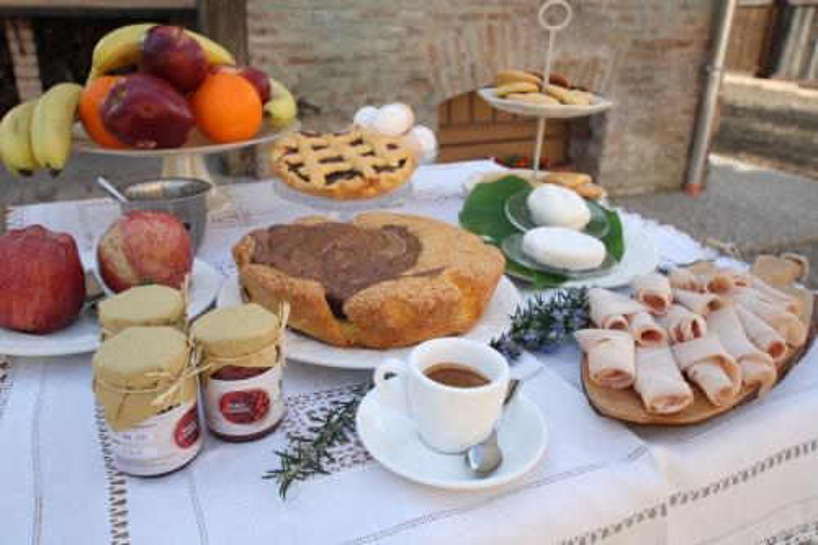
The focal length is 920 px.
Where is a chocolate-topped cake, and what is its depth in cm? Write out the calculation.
Pixel: (370, 279)
Edge pixels: (239, 269), (494, 285)
Size in the image = sqrt((494 - 239)^2 + (285 - 269)^2) = 256 px
Actual size ≈ 24.9 cm
Depth = focal length * actual size / size in the image = 920 * 24.9 / 256 = 89.5 cm
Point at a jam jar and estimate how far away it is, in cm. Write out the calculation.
Pixel: (241, 370)
Edge pixels: (236, 306), (246, 439)
Size in the image = sqrt((246 - 236)^2 + (439 - 306)^2) = 133 px
Actual size ≈ 10.7 cm
Depth = focal length * actual size / size in the image = 920 * 10.7 / 133 = 74.0 cm
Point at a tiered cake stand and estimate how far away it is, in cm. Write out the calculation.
Pixel: (190, 156)
Edge pixels: (74, 149), (300, 126)
Size in the image = sqrt((300 - 74)^2 + (149 - 126)^2) = 227 px
Actual size ≈ 30.4 cm
Depth = focal length * actual size / size in the image = 920 * 30.4 / 227 = 123.2 cm
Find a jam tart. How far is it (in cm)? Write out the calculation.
Pixel: (342, 164)
Edge pixels: (274, 161), (413, 166)
Size in the image = sqrt((413 - 274)^2 + (166 - 161)^2) = 139 px
Actual size ≈ 17.5 cm
Depth = focal length * actual size / size in the image = 920 * 17.5 / 139 = 115.8 cm
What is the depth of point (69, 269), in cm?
85.8
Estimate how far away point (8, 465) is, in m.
0.75
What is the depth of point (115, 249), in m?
0.90
